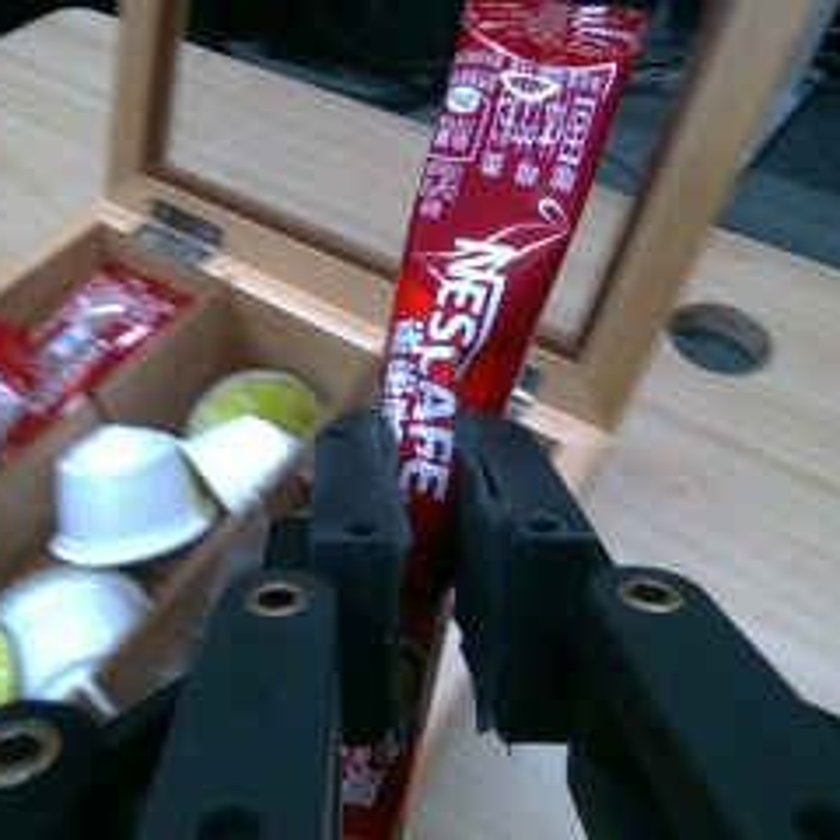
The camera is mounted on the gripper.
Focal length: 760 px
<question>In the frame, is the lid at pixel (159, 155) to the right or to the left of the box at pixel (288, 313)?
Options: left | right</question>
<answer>left</answer>
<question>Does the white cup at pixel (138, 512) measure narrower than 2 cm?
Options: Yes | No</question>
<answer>No</answer>
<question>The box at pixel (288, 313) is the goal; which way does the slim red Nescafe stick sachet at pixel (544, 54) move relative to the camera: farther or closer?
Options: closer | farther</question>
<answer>farther</answer>
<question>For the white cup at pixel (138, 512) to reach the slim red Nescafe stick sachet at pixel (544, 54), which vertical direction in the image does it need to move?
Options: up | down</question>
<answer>up</answer>
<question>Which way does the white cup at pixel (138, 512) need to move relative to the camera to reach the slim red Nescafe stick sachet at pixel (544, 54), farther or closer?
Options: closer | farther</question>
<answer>closer</answer>
